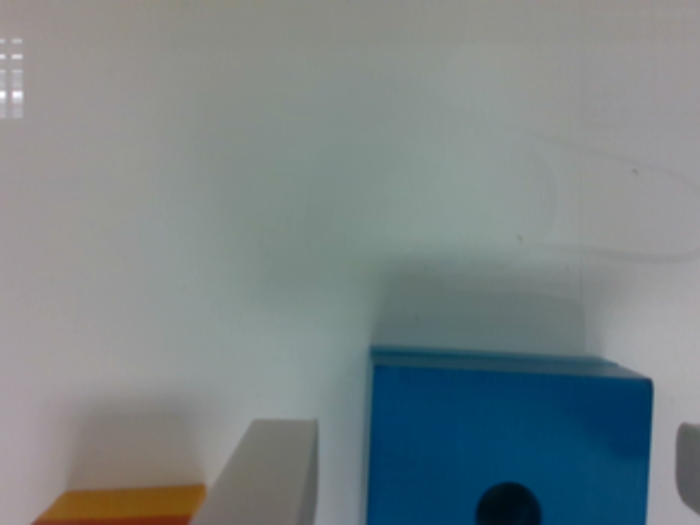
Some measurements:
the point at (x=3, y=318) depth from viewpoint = 18.8 cm.
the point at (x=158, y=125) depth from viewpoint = 18.7 cm.
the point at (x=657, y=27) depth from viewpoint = 19.0 cm.
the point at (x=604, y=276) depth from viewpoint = 19.3 cm.
